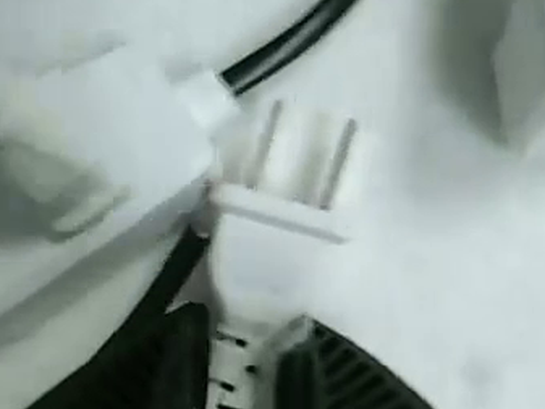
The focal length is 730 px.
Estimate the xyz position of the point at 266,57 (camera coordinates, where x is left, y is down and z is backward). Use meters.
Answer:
(0.001, -0.025, -0.125)

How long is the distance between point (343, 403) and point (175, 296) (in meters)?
0.038

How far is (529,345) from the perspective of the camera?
0.118 m

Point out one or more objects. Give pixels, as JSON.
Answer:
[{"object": "slotted socket", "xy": [34, 194]}]

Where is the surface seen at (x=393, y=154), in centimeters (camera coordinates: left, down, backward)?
(-2.1, -0.9, -12.5)

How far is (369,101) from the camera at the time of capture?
125 mm

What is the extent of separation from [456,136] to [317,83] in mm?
25

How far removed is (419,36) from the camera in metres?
0.125

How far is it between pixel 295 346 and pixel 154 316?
0.083ft

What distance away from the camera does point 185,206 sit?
4.81 inches

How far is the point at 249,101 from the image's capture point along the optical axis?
13.1 centimetres

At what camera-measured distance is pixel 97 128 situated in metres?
0.111

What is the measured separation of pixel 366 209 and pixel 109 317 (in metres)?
0.048

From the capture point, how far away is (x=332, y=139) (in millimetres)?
123

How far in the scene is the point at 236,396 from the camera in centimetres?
11.9
